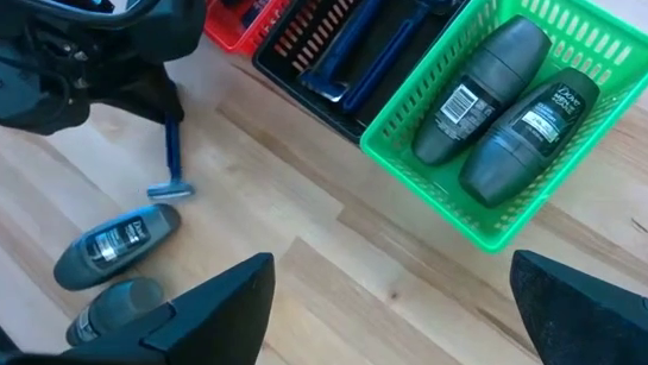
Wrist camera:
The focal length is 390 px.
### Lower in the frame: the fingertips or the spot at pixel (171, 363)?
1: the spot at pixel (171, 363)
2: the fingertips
1: the spot at pixel (171, 363)

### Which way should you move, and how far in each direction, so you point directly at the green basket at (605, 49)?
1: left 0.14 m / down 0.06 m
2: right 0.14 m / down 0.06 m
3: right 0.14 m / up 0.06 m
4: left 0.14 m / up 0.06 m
3: right 0.14 m / up 0.06 m

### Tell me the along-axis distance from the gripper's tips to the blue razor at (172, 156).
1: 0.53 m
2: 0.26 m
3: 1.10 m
2: 0.26 m

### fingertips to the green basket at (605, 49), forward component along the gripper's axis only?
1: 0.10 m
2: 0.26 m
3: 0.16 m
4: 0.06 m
3: 0.16 m

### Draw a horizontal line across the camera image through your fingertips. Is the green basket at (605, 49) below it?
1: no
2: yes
1: no

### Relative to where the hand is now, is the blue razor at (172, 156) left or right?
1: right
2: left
2: left

